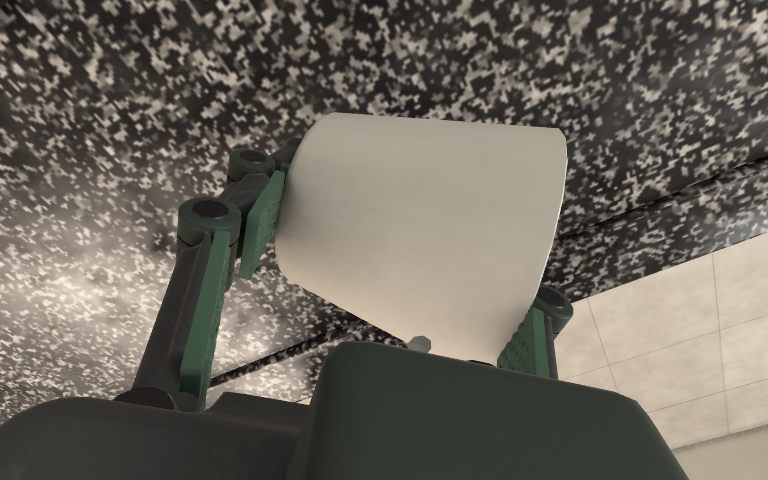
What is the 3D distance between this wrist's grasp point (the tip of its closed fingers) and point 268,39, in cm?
15.1

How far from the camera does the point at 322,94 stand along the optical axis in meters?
0.270

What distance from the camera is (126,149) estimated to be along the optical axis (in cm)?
28.9

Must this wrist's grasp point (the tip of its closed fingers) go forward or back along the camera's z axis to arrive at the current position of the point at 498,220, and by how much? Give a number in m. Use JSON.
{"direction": "back", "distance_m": 0.049}

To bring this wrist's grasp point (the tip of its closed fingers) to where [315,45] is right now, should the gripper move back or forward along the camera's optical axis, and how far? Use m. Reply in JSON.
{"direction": "forward", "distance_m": 0.082}

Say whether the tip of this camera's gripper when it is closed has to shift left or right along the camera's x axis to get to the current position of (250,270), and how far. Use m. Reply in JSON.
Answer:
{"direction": "left", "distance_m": 0.035}

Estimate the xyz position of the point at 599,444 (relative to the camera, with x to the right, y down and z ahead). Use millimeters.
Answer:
(17, 16, 32)

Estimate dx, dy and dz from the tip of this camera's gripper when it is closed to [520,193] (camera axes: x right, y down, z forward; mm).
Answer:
(48, 3, -49)

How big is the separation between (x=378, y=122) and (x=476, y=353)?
9.0cm

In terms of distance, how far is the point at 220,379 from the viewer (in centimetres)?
41.6

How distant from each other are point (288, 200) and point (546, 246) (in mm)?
87

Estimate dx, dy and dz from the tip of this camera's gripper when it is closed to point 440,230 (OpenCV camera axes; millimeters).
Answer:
(24, 14, -45)

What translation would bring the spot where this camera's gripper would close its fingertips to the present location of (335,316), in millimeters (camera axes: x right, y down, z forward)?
(-40, 89, 207)

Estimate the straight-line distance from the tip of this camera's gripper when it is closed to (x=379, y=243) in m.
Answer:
0.043

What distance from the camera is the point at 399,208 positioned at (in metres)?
0.130

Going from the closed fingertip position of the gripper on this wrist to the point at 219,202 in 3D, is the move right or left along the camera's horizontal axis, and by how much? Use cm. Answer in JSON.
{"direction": "left", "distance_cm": 4.0}

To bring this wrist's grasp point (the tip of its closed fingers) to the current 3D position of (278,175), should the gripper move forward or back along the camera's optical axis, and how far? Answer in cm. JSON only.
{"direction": "back", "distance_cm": 3.2}

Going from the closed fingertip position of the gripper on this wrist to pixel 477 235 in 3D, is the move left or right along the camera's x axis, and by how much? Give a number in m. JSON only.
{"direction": "right", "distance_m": 0.035}

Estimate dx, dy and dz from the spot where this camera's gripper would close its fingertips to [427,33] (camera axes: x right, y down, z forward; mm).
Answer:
(33, -112, 80)

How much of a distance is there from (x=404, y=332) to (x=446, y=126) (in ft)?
0.254
